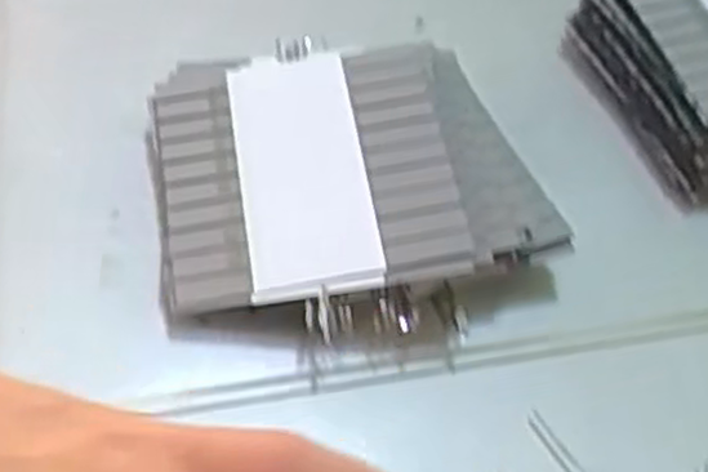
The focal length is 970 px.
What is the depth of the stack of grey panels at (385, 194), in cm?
27.7
